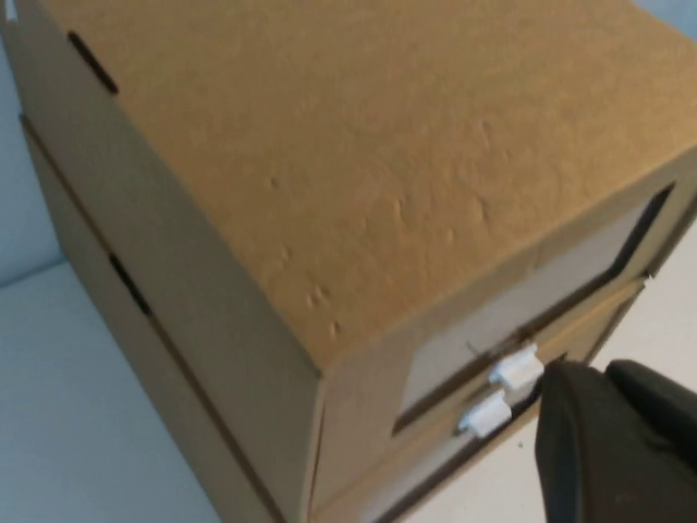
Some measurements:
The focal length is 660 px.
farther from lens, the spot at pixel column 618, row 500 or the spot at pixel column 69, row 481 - The spot at pixel column 69, row 481
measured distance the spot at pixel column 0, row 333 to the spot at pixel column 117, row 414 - 9.7 cm
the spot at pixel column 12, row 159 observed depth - 36.8 cm
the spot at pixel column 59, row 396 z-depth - 38.7 cm
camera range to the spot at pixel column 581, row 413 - 9.6 cm
